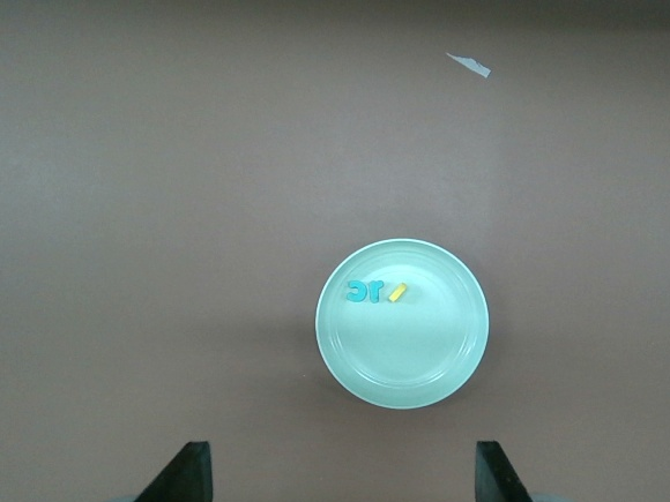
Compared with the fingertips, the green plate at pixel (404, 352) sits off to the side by 47 mm to the right.
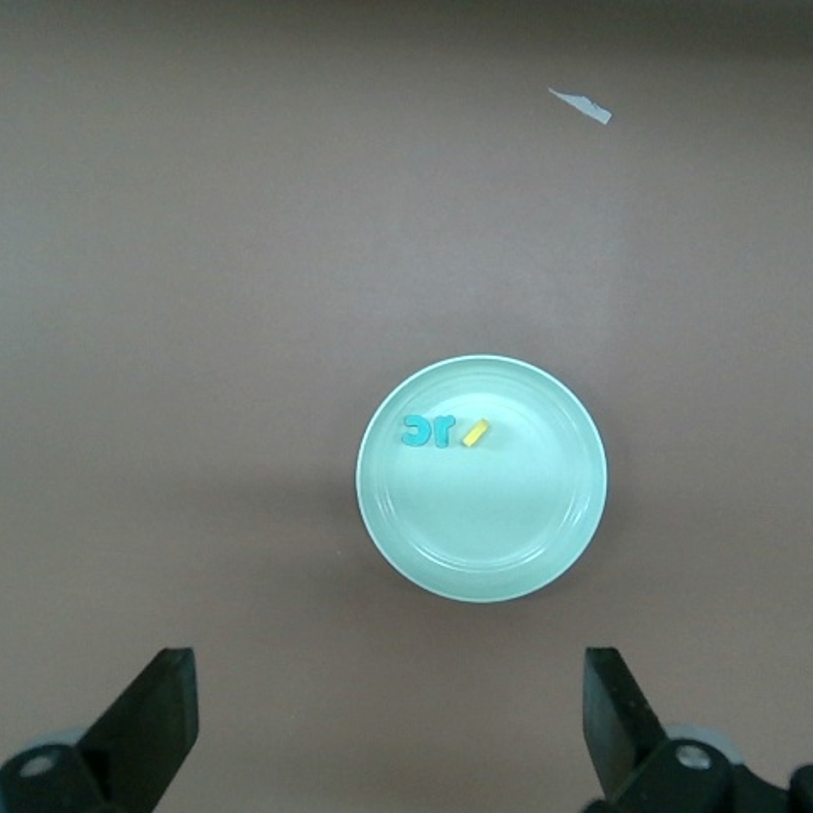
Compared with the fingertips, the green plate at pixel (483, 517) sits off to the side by 51 mm to the right.
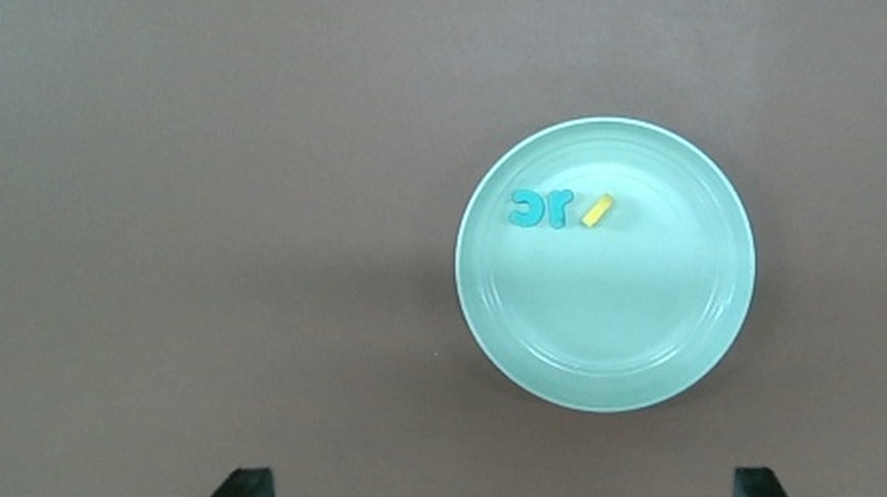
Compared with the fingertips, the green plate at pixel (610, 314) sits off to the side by 47 mm to the right.
